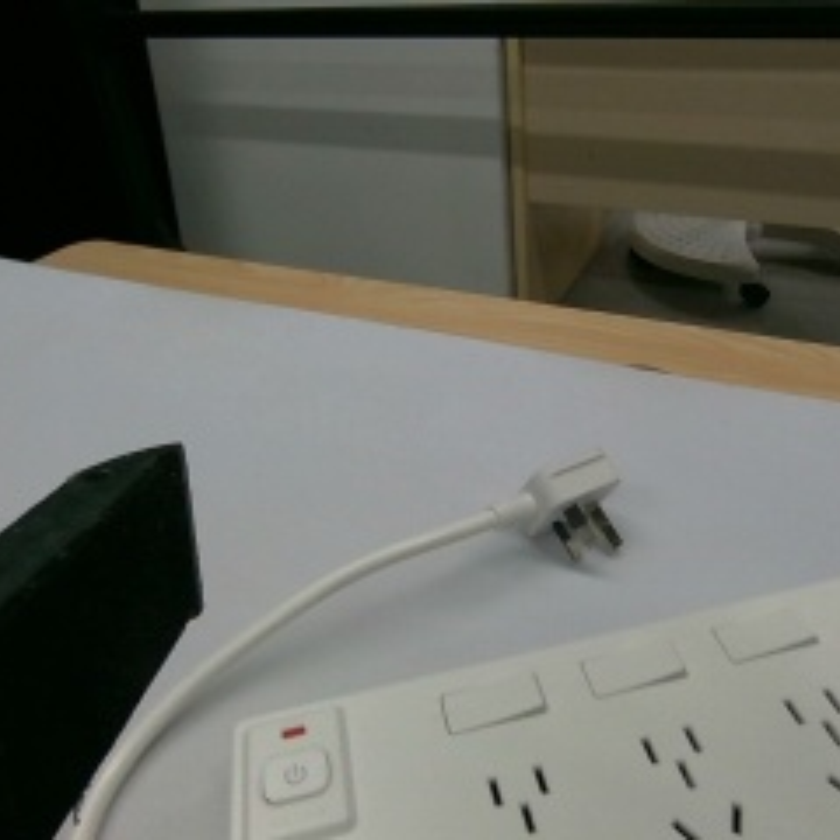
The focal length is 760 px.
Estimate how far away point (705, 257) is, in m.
1.78
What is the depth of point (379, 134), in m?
1.46
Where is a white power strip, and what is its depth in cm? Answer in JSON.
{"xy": [761, 719], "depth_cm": 21.4}
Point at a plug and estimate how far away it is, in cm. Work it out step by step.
Position in the image: (565, 491)
Edge pixels: (570, 464), (575, 559)
Size in pixels = √((575 − 570)² + (559 − 464)²) = 95 px
Physical size ≈ 3.9 cm
Distance from the camera = focal length × physical size / size in pixels = 760 × 3.9 / 95 = 31.2 cm
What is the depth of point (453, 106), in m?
1.39
